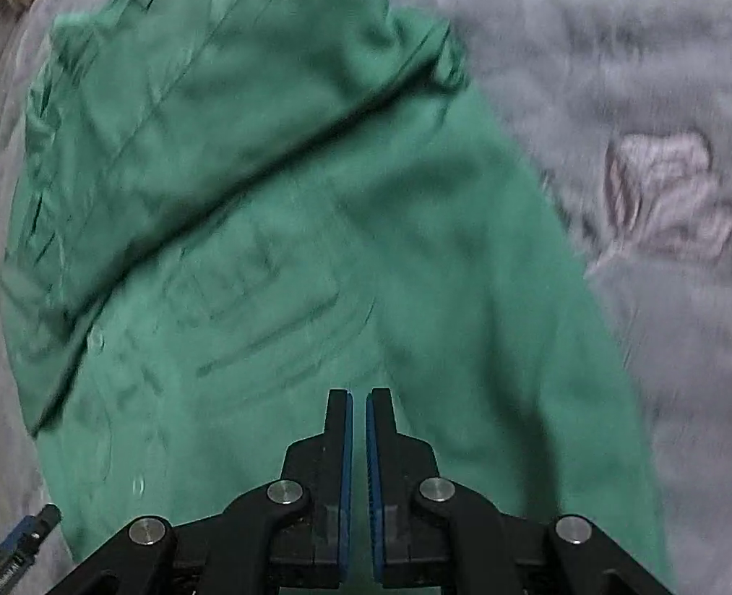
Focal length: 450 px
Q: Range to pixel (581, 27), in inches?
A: 4.9
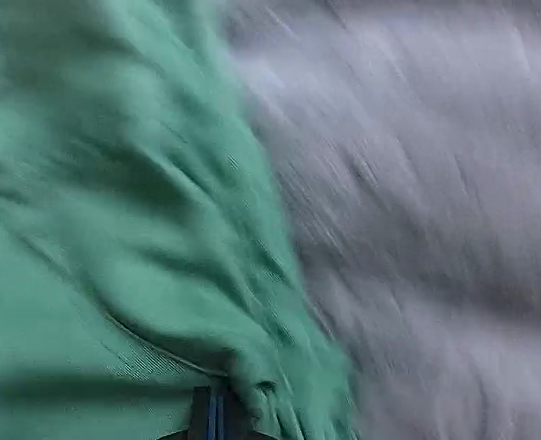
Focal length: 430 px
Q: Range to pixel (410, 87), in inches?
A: 5.5
